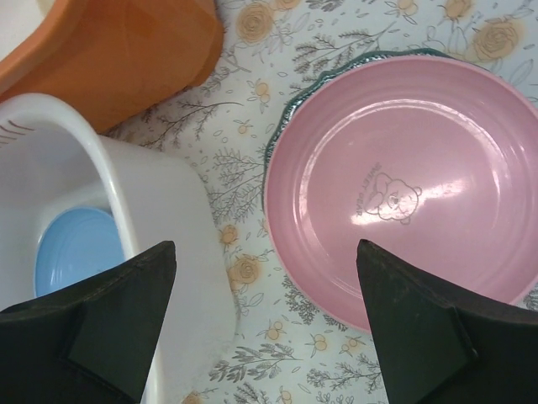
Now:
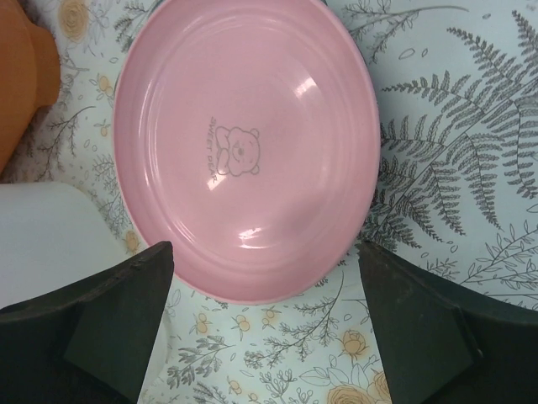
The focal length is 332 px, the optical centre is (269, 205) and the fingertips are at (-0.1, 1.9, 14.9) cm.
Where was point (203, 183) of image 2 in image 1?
[345, 213]
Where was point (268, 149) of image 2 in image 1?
[426, 208]
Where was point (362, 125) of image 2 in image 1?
out of view
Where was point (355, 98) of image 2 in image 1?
out of view
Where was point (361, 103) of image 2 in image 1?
out of view
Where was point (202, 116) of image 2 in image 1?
[368, 159]
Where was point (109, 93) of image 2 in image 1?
[264, 100]
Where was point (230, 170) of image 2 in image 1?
[379, 212]
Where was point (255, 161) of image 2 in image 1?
[408, 213]
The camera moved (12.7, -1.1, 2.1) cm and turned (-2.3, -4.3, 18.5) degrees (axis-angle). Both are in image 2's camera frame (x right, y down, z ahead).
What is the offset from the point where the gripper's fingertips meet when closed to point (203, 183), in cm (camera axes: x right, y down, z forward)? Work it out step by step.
In image 1: (345, 213)
Lens distortion: small
With the camera's turn undone = (345, 213) rotated by (2.3, 4.3, -18.5) degrees = (368, 171)
Parallax in x = 368 - 203 = 165 px
Pixels from centre = 368 - 269 = 99 px
Depth = (focal length · move right - pixels from centre · move ahead) / parallax = (332 · 12.7 - 99 · 2.1) / 165 = (4216.4 - 207.9) / 165 = 4008.5 / 165 = 24.3 cm
Right of the camera = (x - centre x) · depth / focal length = (203 - 269) · 24.3 / 332 = -4.8 cm
Down from the camera = (y - centre y) · depth / focal length = (183 - 205) · 24.3 / 332 = -1.6 cm
Offset = (right, down, depth) - fingertips = (-4.8, -1.6, 24.3) - (-0.1, 1.9, 14.9) = (-4.7, -3.5, 9.4) cm
Between the fingers? no
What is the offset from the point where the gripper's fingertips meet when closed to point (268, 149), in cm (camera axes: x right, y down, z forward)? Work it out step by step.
In image 1: (426, 208)
Lens distortion: small
With the camera's turn undone = (426, 208) rotated by (2.3, 4.3, -18.5) degrees = (448, 139)
Parallax in x = 448 - 268 = 180 px
Pixels from centre = 448 - 269 = 179 px
Depth = (focal length · move right - pixels from centre · move ahead) / parallax = (332 · 12.7 - 179 · 2.1) / 180 = (4216.4 - 375.9) / 180 = 3840.5 / 180 = 21.3 cm
Right of the camera = (x - centre x) · depth / focal length = (268 - 269) · 21.3 / 332 = -0.1 cm
Down from the camera = (y - centre y) · depth / focal length = (149 - 205) · 21.3 / 332 = -3.6 cm
Offset = (right, down, depth) - fingertips = (-0.1, -3.6, 21.3) - (-0.1, 1.9, 14.9) = (0.0, -5.5, 6.4) cm
Between the fingers? no
